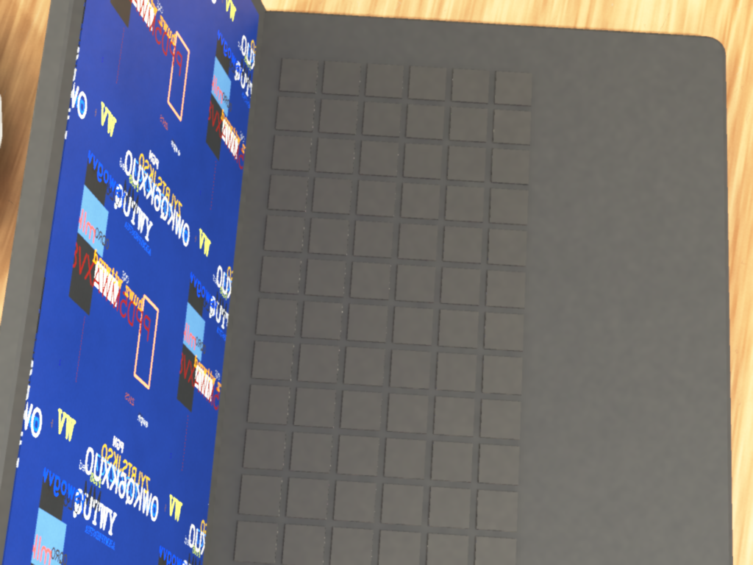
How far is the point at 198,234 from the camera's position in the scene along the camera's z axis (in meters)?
0.646

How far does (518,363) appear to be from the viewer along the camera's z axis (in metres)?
0.682

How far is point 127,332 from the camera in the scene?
0.570 meters

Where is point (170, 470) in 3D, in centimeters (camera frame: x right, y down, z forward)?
(-7.6, 6.9, 61.0)

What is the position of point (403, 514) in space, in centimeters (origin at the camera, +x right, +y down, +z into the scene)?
(1.1, 9.3, 65.9)

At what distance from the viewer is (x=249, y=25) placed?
2.355 ft

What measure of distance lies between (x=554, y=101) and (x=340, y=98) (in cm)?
9.4

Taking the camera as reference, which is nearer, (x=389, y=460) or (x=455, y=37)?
(x=389, y=460)

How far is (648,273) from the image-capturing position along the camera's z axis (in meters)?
0.698

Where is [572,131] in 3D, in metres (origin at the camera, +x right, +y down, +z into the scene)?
(0.086, -0.066, 0.722)

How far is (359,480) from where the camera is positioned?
0.665 meters

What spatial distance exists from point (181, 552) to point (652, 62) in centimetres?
30.2

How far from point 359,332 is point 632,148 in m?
0.146

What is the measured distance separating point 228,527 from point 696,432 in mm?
194

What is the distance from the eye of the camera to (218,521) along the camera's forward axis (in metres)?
0.658

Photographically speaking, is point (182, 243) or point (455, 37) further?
point (455, 37)

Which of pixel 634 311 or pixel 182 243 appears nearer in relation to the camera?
pixel 182 243

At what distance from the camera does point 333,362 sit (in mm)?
682

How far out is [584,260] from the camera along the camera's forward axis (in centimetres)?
70.0

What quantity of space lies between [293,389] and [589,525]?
5.19 inches

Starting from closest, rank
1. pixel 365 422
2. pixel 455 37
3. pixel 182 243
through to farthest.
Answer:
pixel 182 243 → pixel 365 422 → pixel 455 37

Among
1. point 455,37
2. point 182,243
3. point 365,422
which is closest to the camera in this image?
point 182,243

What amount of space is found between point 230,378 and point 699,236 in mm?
208
